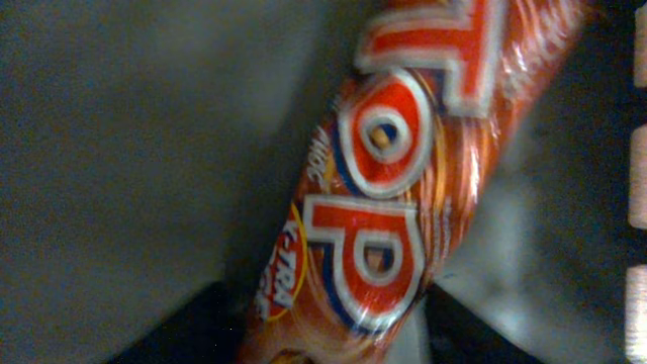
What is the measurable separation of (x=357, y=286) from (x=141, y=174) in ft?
0.23

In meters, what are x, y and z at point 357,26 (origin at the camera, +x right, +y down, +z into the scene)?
(0.010, -0.047, 0.098)

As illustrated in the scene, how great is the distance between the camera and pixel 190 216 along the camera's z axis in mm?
98

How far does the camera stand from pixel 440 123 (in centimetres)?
7.2

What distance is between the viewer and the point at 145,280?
0.322 feet

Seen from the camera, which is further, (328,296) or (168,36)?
(168,36)

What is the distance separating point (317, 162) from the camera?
7.7 centimetres

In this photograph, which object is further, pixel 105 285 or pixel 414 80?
pixel 105 285

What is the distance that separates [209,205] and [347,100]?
0.169 feet

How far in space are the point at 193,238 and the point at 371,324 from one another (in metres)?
0.06

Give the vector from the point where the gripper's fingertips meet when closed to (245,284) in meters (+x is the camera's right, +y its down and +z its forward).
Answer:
(-0.023, -0.003, 0.004)

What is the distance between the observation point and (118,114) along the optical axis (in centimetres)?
9.3

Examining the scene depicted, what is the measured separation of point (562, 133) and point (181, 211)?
118 mm

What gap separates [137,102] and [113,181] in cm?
2.4

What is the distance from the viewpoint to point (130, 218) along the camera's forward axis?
96 millimetres

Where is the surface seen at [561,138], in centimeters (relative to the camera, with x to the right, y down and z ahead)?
(7.2, -1.4, 9.9)

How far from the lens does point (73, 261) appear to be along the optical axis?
96 millimetres

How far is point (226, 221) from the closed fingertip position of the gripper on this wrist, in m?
0.04

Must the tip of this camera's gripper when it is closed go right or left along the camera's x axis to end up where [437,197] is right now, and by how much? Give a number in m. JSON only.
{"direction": "right", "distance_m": 0.025}

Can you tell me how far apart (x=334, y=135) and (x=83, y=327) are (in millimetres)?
95

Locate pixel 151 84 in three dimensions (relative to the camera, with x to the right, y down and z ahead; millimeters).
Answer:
(-50, -28, 94)

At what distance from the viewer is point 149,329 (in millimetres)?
99

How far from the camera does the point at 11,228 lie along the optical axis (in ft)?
0.30
